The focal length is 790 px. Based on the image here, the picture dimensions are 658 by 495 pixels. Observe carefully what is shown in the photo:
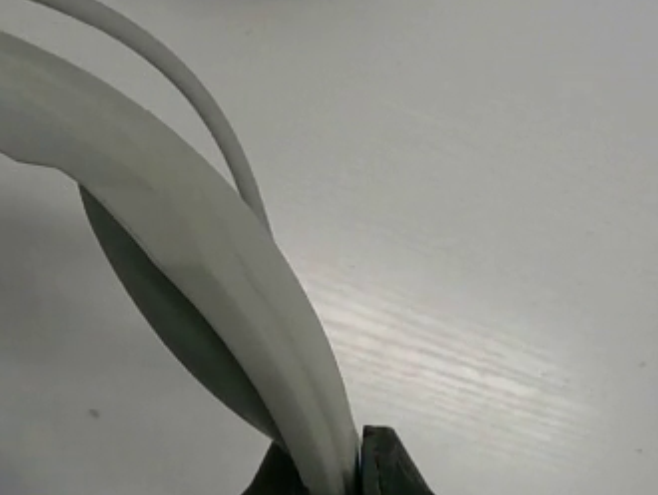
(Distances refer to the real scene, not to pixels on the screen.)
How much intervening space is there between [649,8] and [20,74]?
0.387 meters

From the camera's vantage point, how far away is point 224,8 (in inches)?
15.43

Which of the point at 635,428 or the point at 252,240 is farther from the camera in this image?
the point at 635,428

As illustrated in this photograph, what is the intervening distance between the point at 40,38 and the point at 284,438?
32.8 cm

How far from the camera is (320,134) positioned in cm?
39.0

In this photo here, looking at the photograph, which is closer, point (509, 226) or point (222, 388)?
point (222, 388)

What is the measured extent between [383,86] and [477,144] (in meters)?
0.055

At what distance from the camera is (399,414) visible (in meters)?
0.379

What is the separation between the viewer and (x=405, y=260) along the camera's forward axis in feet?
1.271

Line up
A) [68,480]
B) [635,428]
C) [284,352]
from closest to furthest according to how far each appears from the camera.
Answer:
[284,352], [68,480], [635,428]

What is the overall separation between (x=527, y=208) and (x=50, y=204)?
0.231 metres

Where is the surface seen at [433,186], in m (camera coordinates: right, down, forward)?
(0.052, -0.029, 0.392)

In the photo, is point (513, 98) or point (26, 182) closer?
point (26, 182)

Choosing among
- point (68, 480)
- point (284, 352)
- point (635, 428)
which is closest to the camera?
point (284, 352)

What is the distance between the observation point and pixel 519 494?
38.0 cm

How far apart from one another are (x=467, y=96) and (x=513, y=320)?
114 millimetres

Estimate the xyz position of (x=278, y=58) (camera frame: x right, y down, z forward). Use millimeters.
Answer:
(-24, -90, 392)

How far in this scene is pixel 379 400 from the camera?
37.9cm

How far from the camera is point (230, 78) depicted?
0.389 meters

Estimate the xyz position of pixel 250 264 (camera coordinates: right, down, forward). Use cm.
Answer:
(-1.0, 0.2, 10.5)

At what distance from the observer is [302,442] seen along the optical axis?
0.106m

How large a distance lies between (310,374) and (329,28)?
0.314 metres

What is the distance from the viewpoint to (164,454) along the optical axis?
367mm
